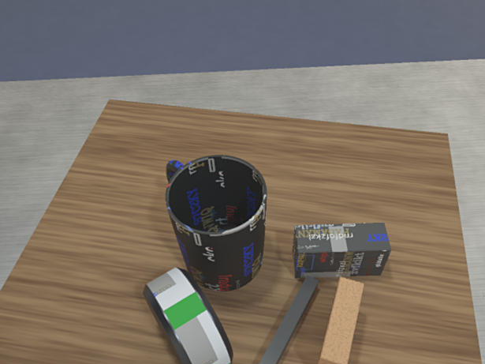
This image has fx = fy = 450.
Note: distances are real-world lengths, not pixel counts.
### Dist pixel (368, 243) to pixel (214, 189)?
Roughly 0.145 m.

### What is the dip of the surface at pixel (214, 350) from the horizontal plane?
Roughly 59°.

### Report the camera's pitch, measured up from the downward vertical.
Roughly 40°.

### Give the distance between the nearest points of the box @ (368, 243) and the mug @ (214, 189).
Roughly 0.026 m.

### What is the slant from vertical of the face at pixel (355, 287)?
Roughly 90°.

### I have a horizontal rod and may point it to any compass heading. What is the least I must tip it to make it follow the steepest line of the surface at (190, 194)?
Roughly 89°.

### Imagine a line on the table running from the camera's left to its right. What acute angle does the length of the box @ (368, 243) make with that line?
Roughly 1°.

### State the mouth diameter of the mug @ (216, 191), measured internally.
Roughly 0.076 m.

